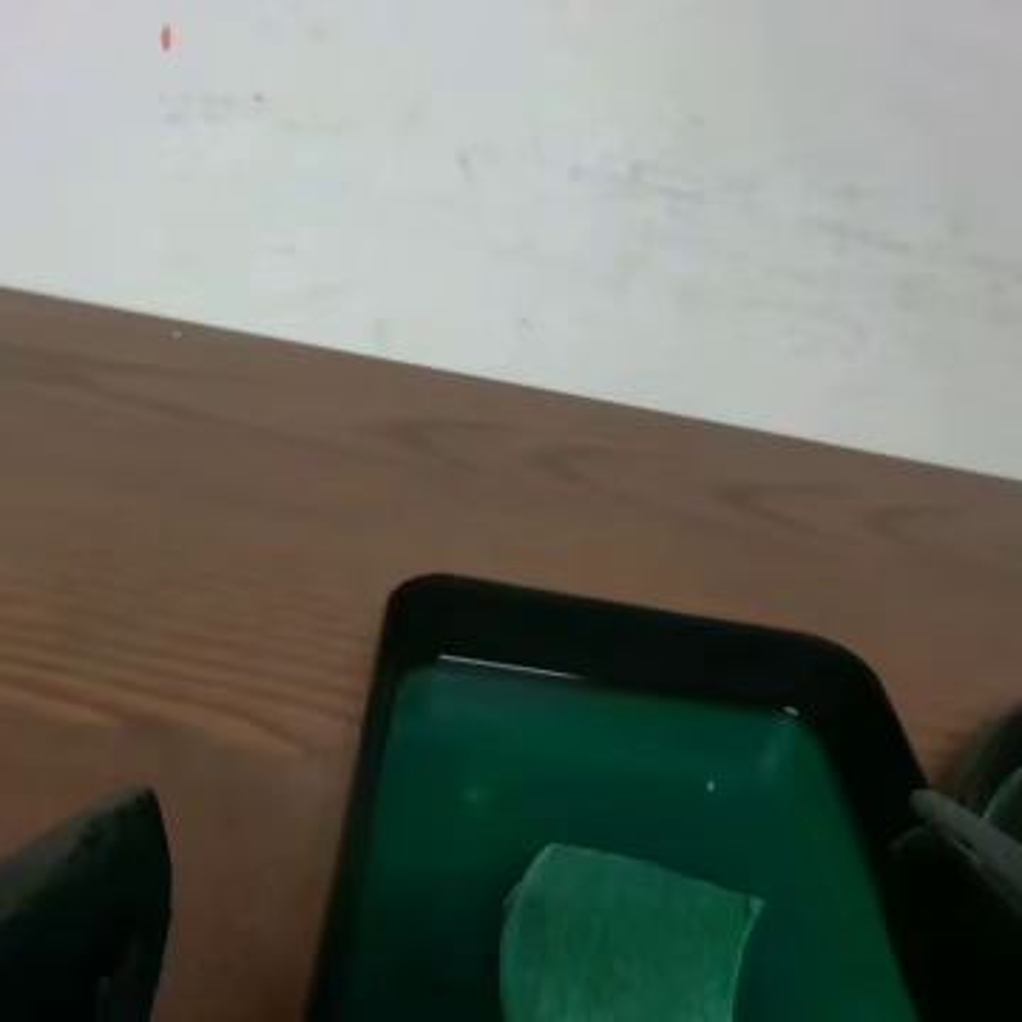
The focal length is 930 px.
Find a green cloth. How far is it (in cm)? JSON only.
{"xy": [625, 935], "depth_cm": 24.2}
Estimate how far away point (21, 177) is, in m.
0.541
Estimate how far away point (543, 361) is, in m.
0.602
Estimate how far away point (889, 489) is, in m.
0.598
